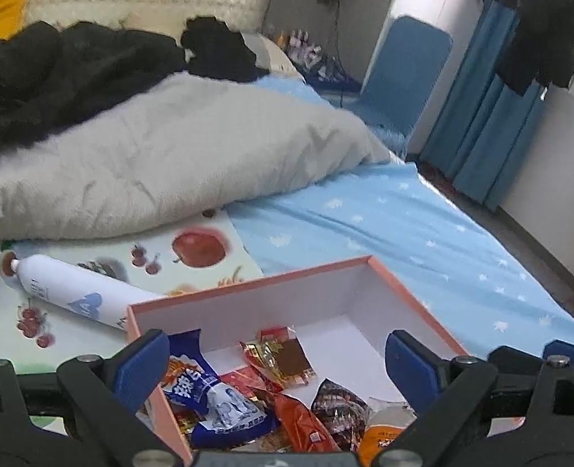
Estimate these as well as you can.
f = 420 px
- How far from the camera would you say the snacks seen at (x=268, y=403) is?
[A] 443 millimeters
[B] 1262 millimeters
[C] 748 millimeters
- A
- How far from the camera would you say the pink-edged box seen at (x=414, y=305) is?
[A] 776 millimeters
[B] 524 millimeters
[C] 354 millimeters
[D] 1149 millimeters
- B
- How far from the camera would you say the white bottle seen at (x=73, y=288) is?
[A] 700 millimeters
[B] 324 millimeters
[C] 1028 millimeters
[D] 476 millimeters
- D
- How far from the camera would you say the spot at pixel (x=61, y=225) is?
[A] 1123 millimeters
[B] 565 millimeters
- B
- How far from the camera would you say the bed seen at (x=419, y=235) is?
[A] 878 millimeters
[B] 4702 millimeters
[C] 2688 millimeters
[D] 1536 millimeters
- A
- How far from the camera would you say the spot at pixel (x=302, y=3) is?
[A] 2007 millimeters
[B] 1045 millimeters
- A
